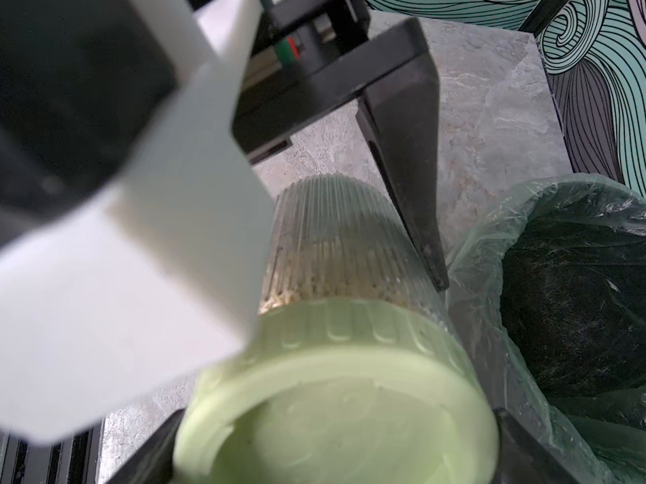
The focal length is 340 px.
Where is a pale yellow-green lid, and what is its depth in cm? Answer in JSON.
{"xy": [338, 438], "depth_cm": 8.9}
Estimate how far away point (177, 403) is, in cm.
37.7
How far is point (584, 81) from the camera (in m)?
0.623
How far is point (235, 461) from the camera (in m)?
0.091
